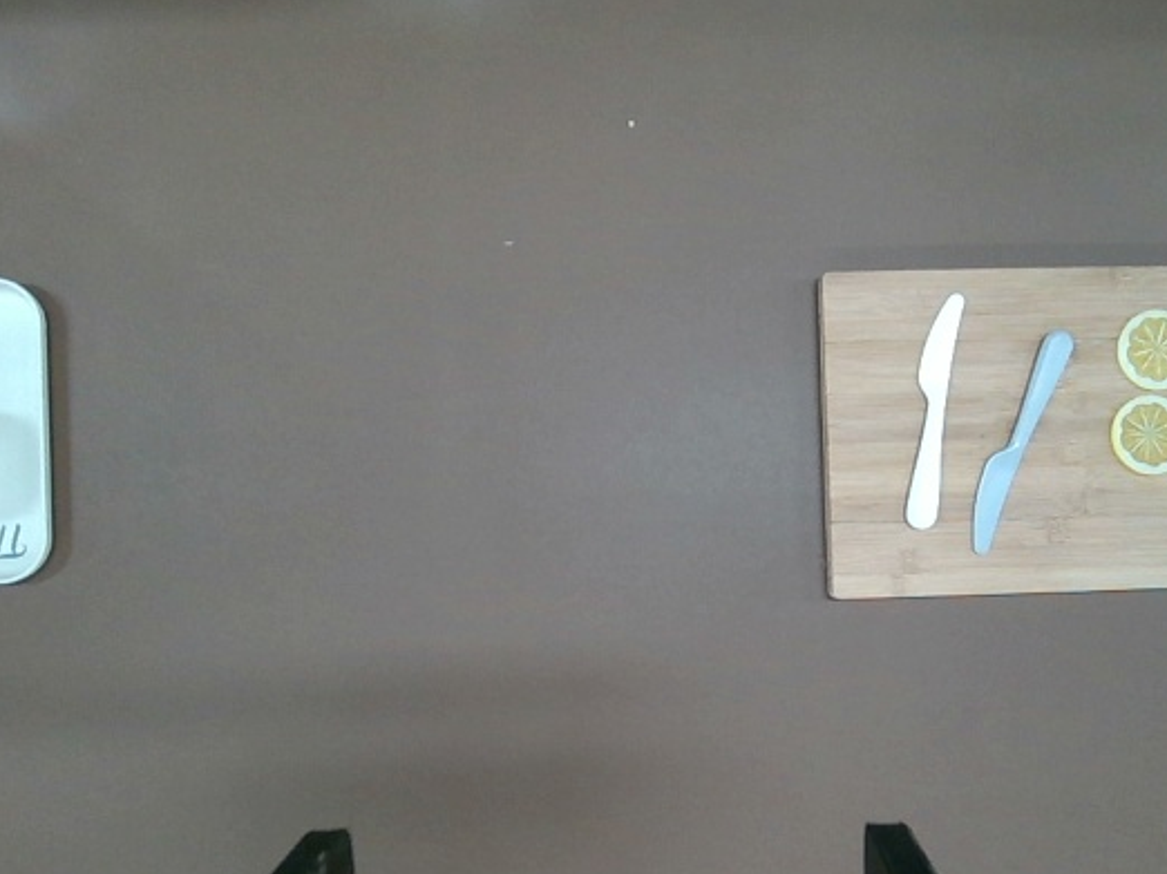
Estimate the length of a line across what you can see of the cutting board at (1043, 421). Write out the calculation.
Real span ~ 23.7 cm
Opposite edges: (1039, 269), (1048, 591)
Span in the image = sqrt((1048 - 1039)**2 + (591 - 269)**2) = 322 px
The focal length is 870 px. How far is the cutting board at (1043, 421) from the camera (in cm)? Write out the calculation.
Depth = focal length * real span / span in the image = 870 * 23.7 / 322 = 64.0 cm
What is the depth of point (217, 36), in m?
0.631
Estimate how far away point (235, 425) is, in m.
0.628
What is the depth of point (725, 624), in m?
0.636
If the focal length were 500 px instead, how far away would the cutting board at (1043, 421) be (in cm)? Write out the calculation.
Depth = focal length * real span / span in the image = 500 * 23.7 / 322 = 36.8 cm
